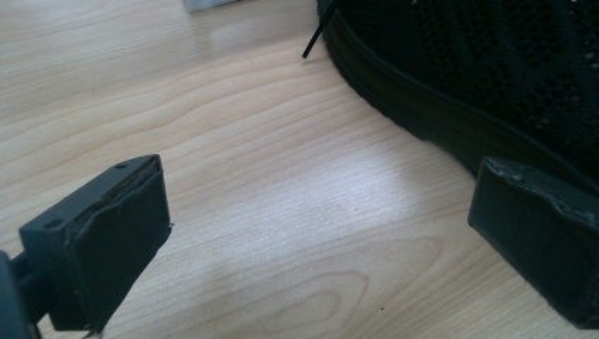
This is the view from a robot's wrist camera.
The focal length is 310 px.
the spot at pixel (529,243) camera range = 0.070 m
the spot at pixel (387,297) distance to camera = 0.120 m
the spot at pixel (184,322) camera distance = 0.114 m
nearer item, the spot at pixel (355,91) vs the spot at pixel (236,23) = the spot at pixel (355,91)
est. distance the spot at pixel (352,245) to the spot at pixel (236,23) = 0.163 m
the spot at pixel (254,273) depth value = 0.124 m
